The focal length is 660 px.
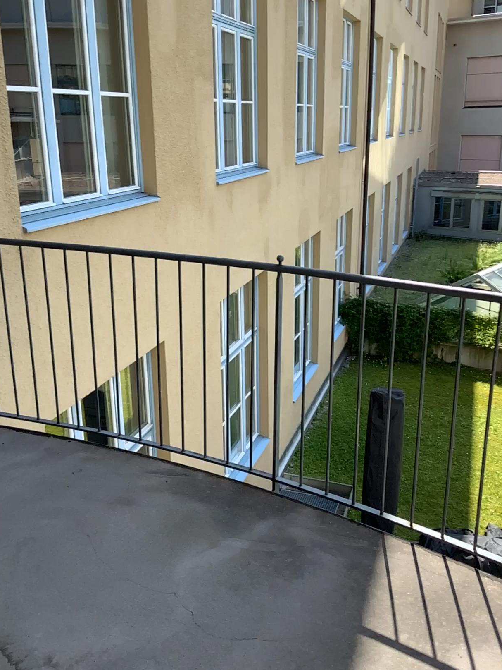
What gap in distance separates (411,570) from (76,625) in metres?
1.18

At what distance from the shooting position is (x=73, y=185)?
15.0 feet

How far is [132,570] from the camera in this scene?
95.5 inches

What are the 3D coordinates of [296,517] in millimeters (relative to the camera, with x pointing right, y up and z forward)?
(187, -749, 2736)

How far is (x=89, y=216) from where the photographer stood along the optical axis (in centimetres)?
466

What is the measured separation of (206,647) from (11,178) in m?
2.84

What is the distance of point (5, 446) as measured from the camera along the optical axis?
335 cm

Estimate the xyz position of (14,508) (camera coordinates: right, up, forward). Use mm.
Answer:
(-1001, -730, 2801)

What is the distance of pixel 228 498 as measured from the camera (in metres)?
2.88

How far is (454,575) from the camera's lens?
2.38 meters

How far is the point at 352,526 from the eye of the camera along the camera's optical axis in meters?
2.67

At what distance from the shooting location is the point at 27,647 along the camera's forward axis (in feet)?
6.86

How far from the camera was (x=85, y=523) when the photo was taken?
2.70 meters

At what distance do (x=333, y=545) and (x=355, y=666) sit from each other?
59cm

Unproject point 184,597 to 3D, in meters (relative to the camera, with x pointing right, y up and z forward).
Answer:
(-0.23, -0.90, 2.29)
